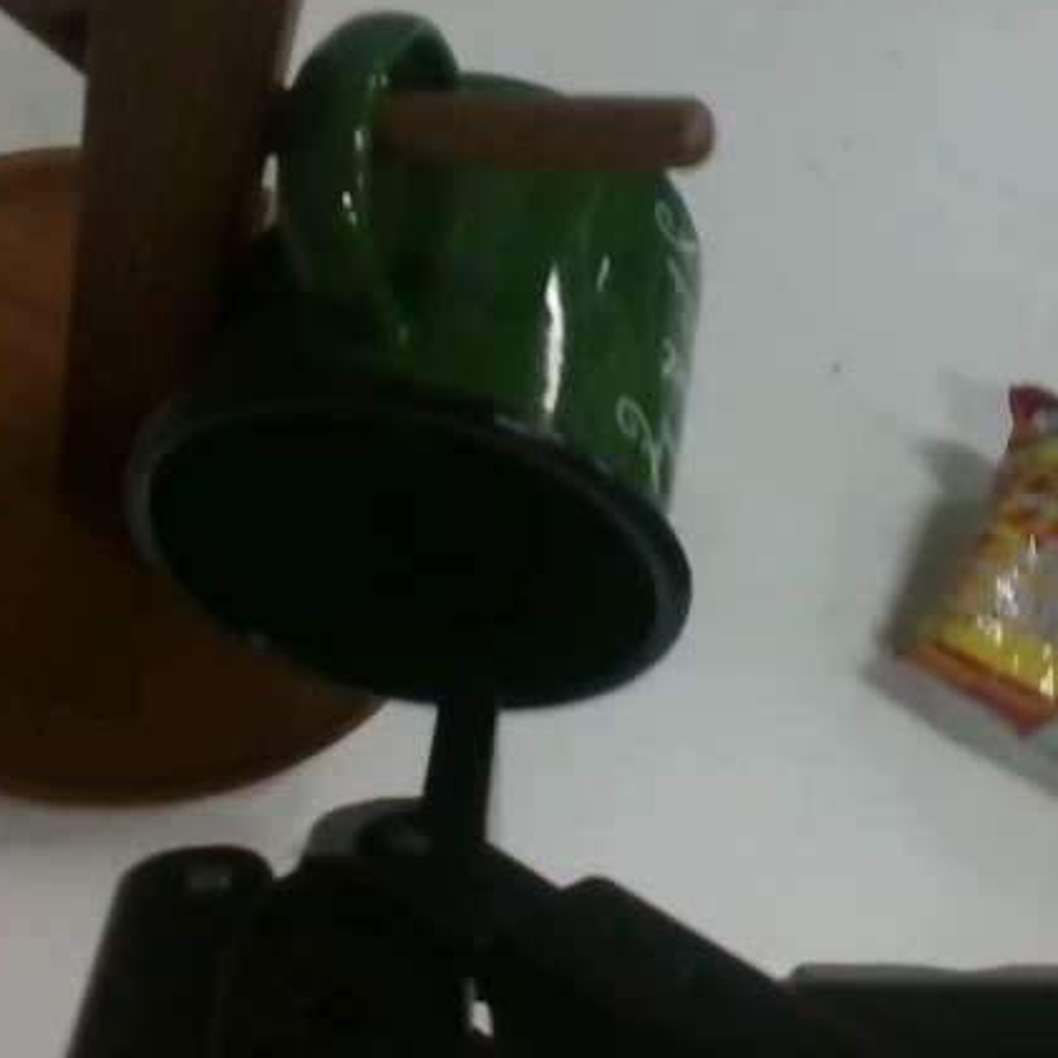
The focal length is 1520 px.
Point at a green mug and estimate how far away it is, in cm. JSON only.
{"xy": [409, 472], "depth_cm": 28.0}
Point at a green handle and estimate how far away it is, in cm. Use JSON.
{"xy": [331, 177], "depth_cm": 20.4}
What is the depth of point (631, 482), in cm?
22.3
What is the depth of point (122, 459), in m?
0.289
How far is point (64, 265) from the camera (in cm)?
33.7
